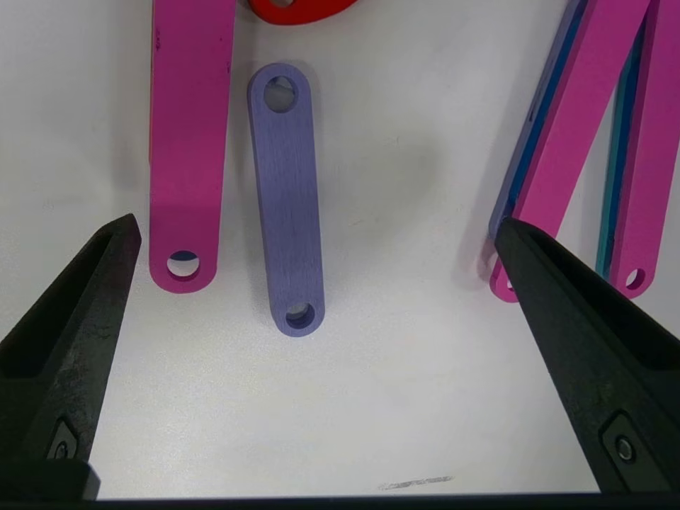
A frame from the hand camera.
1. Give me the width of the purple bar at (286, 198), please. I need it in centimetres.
1.9 centimetres.
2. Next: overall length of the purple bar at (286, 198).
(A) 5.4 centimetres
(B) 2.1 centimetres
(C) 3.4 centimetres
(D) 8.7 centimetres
(D) 8.7 centimetres
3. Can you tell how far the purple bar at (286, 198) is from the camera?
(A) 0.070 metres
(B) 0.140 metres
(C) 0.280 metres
(B) 0.140 metres
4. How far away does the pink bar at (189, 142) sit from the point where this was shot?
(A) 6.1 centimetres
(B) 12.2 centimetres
(B) 12.2 centimetres
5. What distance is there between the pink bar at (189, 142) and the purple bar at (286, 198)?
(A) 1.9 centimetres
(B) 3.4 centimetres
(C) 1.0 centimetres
(B) 3.4 centimetres
